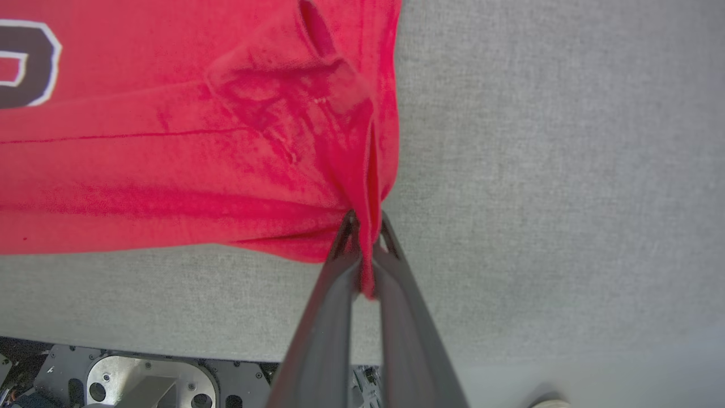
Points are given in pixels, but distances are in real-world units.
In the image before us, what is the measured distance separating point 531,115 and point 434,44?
6.0 centimetres

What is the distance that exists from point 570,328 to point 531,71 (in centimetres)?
14.7

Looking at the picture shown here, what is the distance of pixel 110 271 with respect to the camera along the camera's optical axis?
139mm

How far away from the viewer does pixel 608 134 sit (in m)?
0.140

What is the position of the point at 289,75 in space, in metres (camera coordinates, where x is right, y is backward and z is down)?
(-0.030, -0.117, -0.054)

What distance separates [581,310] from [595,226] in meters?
0.050

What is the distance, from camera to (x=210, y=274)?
0.464ft

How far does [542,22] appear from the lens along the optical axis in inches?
5.18

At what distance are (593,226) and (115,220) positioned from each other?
0.796 feet

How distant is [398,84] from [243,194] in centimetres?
8.7

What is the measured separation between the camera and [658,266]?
15.3 cm

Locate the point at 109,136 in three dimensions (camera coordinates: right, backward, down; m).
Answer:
(-0.111, -0.118, -0.029)

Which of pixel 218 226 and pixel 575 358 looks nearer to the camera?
pixel 218 226

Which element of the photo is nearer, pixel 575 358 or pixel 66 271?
pixel 66 271

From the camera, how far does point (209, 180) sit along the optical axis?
0.122m

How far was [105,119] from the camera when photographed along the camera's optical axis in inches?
4.61

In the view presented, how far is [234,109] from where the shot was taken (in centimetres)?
11.9

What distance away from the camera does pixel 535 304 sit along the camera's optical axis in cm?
15.3

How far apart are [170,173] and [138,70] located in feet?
0.155

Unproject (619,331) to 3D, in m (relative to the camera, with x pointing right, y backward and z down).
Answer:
(0.157, -0.160, 0.079)

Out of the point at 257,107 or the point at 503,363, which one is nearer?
the point at 257,107
